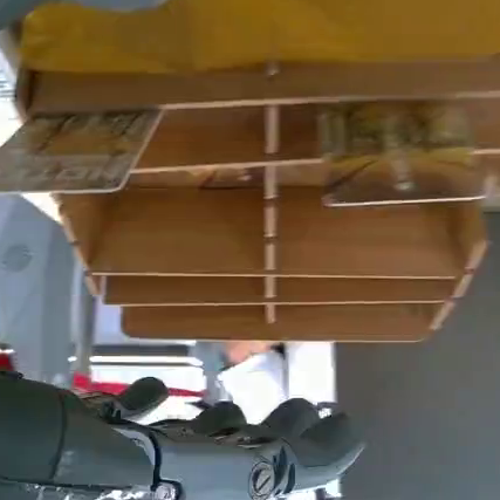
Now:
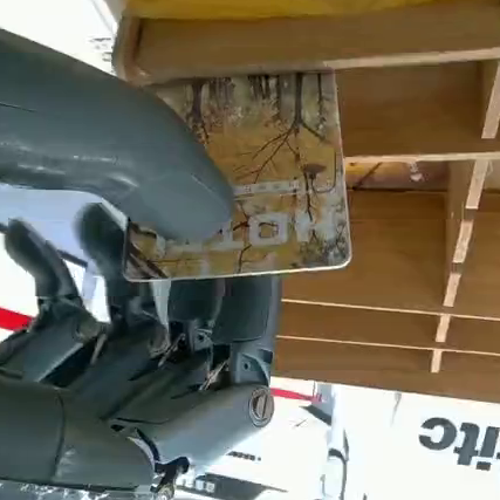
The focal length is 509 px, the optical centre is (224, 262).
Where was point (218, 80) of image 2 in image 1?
[83, 115]
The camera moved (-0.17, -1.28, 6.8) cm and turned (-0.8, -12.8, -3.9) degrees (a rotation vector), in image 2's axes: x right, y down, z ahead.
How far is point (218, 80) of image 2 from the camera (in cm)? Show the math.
Match in image 1: (83, 115)
Lens distortion: small
Corrected for the turn = (83, 115) rotated by (0.8, 12.8, 3.9) degrees = (210, 107)
Shift in y = 107 − 80 = 27 px
Pixels from centre = 107 − 262 = -155 px
Depth = (focal length × move down − pixels from centre × move ahead) ÷ shift = (509 × (-1.28) − (-155) × 6.8) ÷ 27 = (-651.52 − (-1054)) ÷ 27 = 402.48 ÷ 27 = 14.9 cm
